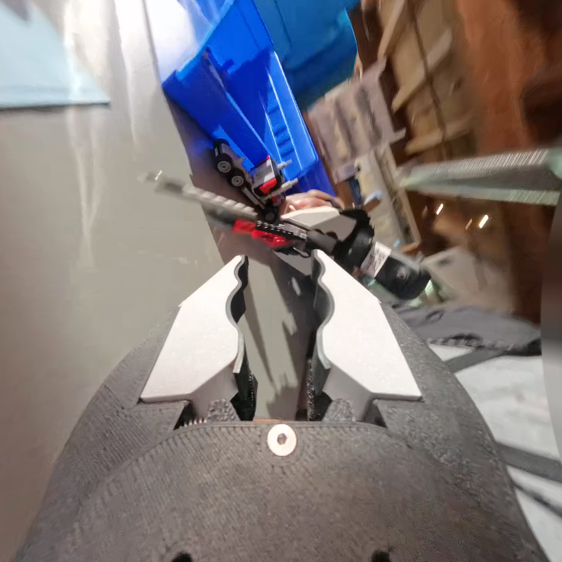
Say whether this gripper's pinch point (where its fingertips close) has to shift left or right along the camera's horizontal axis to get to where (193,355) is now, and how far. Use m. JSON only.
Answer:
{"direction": "left", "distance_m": 0.027}

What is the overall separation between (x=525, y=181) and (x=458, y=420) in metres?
3.289

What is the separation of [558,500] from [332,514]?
0.245m

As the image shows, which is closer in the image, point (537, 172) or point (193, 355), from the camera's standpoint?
point (193, 355)

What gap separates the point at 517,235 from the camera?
3.238 meters

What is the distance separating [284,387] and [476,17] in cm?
439.0

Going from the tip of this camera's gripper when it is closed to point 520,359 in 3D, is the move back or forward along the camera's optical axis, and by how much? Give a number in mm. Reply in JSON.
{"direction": "forward", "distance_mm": 102}

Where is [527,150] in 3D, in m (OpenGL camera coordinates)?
(2.339, 1.242, -2.242)

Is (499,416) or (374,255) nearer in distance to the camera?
(499,416)

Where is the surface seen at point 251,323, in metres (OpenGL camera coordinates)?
(-0.027, -0.040, -0.220)

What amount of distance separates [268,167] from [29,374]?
300 millimetres

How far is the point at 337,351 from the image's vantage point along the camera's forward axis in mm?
74

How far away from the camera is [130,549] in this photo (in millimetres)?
38

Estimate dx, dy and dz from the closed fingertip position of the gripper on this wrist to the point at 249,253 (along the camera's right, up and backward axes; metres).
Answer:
(-0.037, 0.015, -0.118)

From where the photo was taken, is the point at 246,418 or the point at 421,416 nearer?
the point at 421,416

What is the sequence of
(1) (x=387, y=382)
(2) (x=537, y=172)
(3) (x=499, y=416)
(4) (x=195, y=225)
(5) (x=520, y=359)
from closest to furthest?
(1) (x=387, y=382)
(4) (x=195, y=225)
(3) (x=499, y=416)
(5) (x=520, y=359)
(2) (x=537, y=172)

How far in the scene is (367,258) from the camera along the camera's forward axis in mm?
314

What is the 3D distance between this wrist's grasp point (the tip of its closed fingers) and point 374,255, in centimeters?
19.7

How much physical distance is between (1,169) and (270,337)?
0.209 m

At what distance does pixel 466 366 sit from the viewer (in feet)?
0.859

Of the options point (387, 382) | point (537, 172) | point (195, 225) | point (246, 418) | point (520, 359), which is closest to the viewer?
point (387, 382)

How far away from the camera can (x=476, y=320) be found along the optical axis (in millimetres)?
324

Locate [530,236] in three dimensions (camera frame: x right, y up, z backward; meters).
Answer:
(3.390, 0.603, -3.207)

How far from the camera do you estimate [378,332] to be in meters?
0.081

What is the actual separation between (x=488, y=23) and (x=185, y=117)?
4.271 meters

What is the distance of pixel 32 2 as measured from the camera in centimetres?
13.4

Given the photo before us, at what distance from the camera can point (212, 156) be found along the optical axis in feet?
0.907
